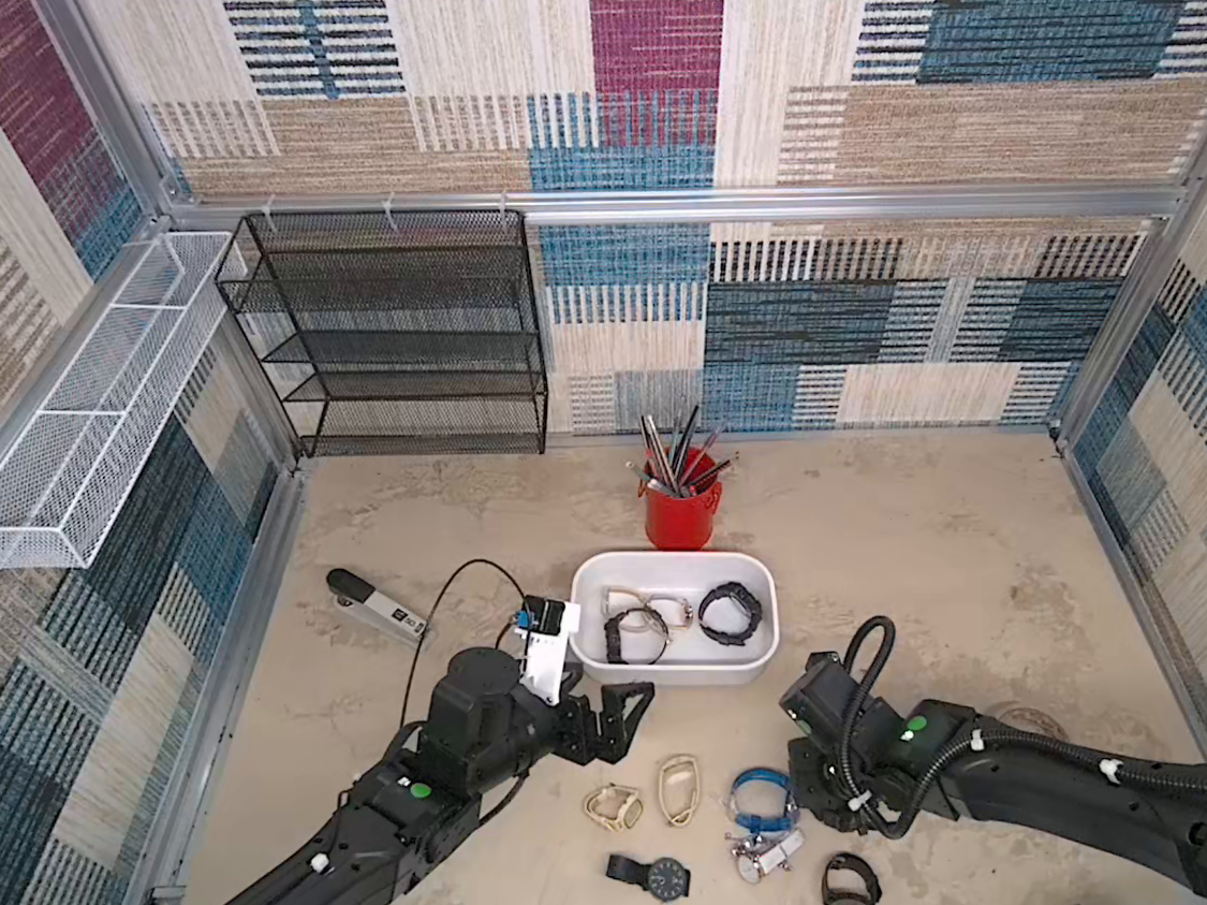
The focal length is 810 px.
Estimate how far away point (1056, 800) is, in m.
0.530
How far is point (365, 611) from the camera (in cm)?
99.8
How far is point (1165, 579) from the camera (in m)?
1.059
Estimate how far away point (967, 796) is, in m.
0.585
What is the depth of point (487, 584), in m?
1.078
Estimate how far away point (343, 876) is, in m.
0.531
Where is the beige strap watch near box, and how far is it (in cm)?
(685, 612), 101.0 cm
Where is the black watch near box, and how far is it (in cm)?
(734, 589), 100.4 cm
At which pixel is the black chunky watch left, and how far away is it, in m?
(613, 635), 0.962 m
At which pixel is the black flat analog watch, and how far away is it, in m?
(665, 878), 0.829 m
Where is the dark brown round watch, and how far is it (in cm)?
(843, 904), 79.4 cm
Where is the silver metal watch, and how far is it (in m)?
(755, 858), 0.819 m
